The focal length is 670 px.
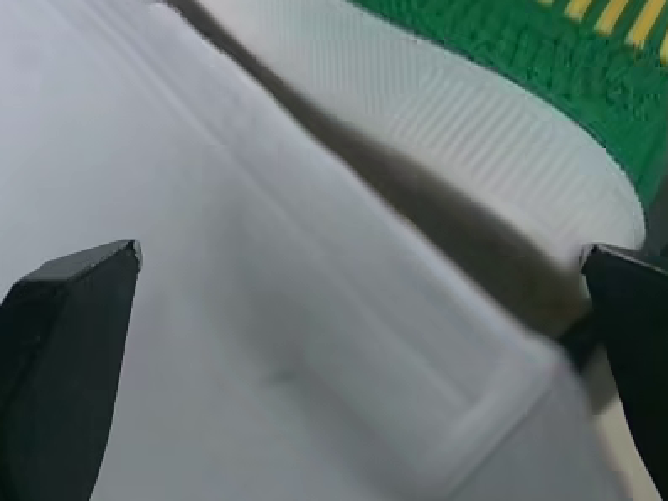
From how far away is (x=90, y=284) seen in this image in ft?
0.266

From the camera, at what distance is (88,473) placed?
0.263ft

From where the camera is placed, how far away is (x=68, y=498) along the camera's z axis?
73mm

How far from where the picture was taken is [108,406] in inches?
3.53

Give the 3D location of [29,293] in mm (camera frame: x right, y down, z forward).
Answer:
(-35, 5, 76)

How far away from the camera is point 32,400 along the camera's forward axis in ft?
0.212

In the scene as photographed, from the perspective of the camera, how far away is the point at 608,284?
0.098 meters

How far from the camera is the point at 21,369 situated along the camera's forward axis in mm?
64

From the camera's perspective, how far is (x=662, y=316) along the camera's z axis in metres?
0.084

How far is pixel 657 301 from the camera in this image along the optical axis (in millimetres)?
85
